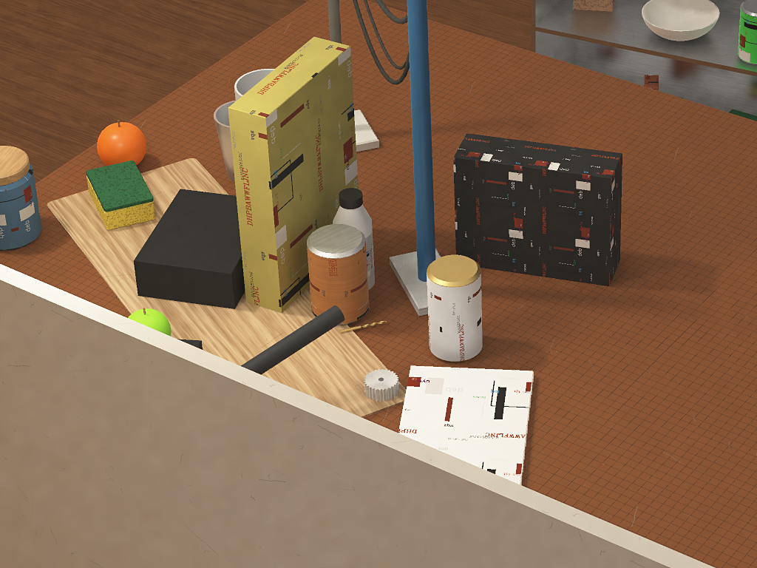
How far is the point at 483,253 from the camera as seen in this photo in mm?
2967

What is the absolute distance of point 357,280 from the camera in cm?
285.5

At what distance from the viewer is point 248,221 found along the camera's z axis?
2857 mm

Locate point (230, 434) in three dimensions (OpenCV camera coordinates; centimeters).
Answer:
(-13.9, 14.1, 213.7)

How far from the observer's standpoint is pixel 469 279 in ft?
9.029

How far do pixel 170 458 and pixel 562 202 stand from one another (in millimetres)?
842

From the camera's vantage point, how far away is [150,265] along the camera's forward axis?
9.590ft

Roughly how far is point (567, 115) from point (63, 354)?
1238 millimetres

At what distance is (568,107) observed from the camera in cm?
330.3

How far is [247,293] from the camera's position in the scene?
2.929 m

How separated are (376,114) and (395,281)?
1.387 ft

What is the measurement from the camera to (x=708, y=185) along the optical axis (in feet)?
10.237

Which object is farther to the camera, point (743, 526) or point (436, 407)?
point (436, 407)

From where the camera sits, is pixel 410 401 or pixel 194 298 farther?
pixel 194 298

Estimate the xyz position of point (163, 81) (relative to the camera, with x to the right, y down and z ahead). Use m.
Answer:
(-0.495, -0.466, 5.252)

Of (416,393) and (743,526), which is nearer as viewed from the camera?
(743,526)

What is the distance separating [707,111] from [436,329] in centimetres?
69.8
